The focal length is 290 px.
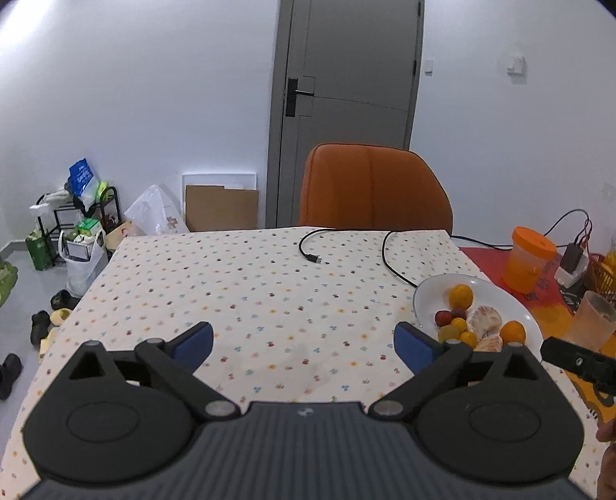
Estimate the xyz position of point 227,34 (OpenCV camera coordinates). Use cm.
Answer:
(-43.3, -124.5, 120.4)

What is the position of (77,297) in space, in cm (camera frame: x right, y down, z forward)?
(-131.6, 23.7, 125.6)

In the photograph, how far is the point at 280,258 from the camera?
47.5 centimetres

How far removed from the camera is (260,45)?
1271mm

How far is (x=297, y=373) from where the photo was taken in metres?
0.283

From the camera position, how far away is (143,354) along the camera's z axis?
0.261 ft

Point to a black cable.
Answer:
(312, 258)

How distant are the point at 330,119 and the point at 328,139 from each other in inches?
4.91

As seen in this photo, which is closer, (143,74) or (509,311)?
(509,311)

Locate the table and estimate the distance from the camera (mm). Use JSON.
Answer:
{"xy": [239, 277], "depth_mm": 419}

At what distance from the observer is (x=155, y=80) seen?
125.9 cm

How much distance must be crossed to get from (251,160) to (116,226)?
3.221 feet

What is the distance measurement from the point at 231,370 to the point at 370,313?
0.195 metres

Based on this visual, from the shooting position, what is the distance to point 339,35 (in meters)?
1.281

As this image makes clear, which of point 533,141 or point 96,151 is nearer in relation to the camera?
point 533,141

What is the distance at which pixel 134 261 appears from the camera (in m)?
0.428

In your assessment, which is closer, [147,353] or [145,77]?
[147,353]

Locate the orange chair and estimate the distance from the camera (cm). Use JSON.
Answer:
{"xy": [375, 189], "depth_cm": 73.3}

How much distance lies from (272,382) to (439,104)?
5.341 ft

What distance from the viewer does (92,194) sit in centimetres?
135.3
